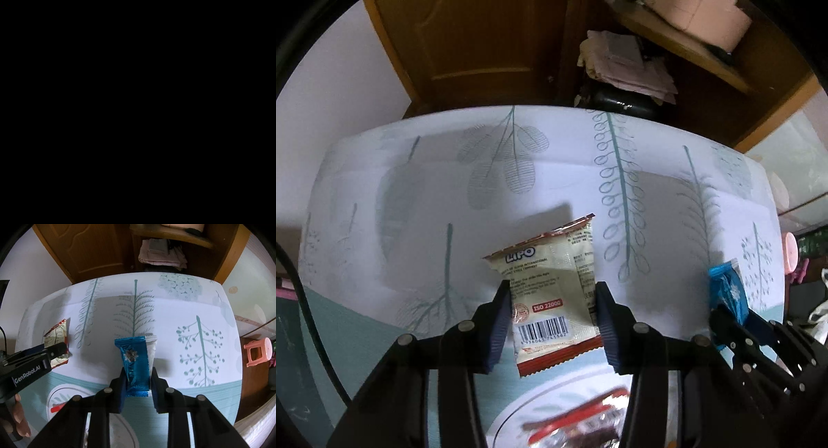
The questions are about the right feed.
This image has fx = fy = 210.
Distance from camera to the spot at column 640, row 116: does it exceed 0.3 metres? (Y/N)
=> Y
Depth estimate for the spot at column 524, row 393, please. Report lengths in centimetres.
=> 11.9 centimetres
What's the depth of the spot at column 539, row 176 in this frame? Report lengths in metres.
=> 0.155 metres
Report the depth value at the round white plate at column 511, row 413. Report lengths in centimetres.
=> 11.4 centimetres
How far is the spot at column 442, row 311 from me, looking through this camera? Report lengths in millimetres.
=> 129 millimetres
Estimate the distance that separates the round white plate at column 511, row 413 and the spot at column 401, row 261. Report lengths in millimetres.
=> 144 millimetres
